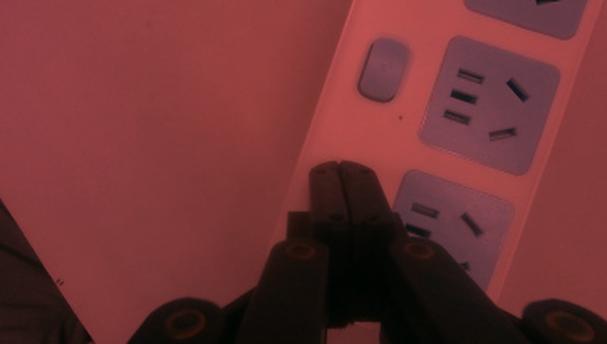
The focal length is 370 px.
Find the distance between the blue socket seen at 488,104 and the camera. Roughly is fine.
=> 106 millimeters
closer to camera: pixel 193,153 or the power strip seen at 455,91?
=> The power strip seen at 455,91
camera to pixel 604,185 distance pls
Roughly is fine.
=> 133 millimeters
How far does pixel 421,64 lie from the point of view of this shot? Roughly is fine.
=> 107 millimeters
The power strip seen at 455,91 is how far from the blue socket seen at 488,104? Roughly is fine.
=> 11 millimeters
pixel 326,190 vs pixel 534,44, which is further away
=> Pixel 534,44
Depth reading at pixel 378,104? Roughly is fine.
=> 108 millimeters
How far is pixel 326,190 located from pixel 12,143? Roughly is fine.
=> 136 millimeters
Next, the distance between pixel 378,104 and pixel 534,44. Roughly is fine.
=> 49 millimeters
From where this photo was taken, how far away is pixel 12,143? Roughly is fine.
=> 144 millimeters
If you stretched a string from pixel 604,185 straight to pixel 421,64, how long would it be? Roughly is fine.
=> 89 millimeters
